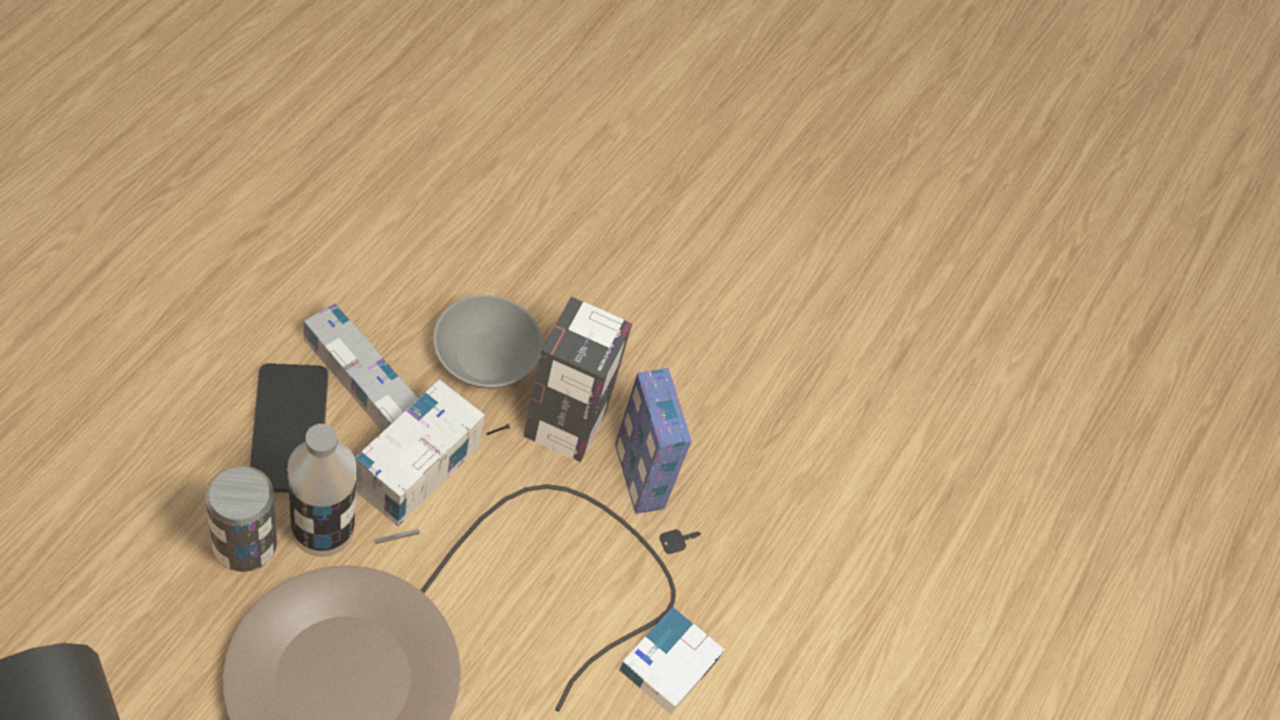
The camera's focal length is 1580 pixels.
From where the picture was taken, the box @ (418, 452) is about 5.5 feet away.
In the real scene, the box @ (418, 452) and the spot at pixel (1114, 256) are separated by 3.2 feet, point to point.
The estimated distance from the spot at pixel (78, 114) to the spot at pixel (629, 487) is 2.7 feet.
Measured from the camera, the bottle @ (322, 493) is 5.1 feet away.
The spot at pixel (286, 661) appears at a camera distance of 5.3 feet.
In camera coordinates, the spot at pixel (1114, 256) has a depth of 6.8 feet.
